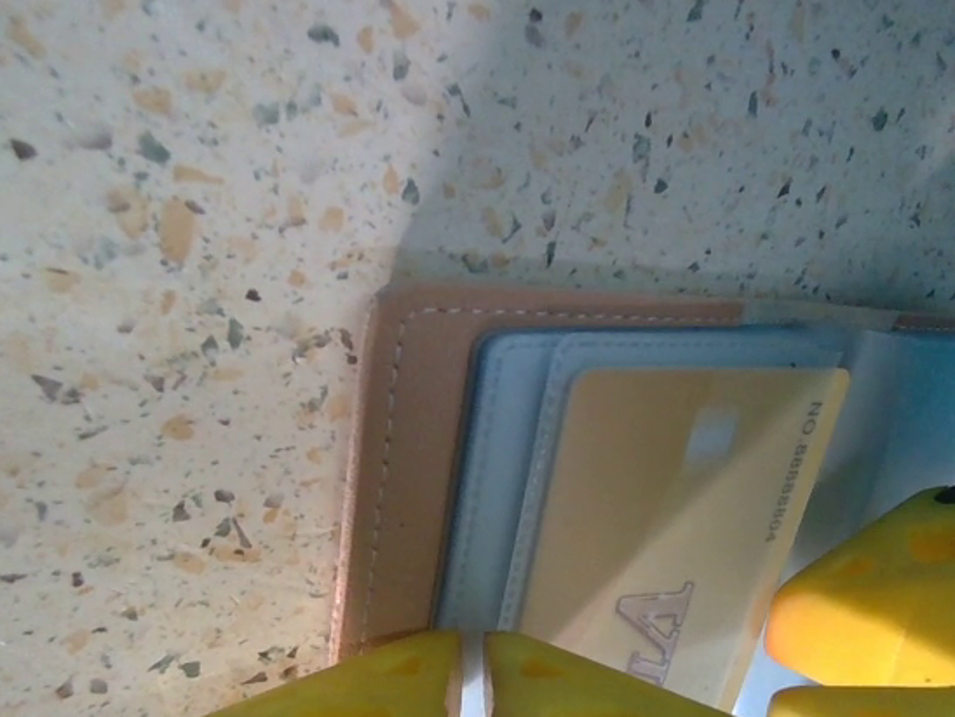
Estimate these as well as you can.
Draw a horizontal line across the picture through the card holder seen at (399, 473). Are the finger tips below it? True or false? True.
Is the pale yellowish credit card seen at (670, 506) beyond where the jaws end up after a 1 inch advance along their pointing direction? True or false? False.
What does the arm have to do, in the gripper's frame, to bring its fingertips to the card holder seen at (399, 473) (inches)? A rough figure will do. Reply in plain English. 0 inches left, 1 inch up and 0 inches forward to get there.
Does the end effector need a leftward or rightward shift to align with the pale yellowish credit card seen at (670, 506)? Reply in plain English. For the pale yellowish credit card seen at (670, 506), it's right.
